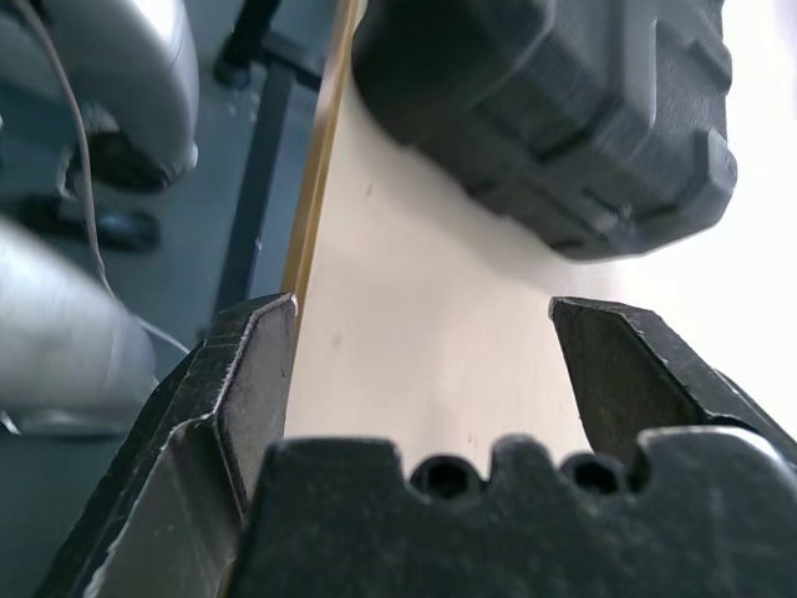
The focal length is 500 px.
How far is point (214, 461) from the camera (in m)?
0.062
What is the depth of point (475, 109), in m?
0.146
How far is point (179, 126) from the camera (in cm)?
42.7
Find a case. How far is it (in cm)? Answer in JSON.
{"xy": [561, 112], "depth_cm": 14.1}
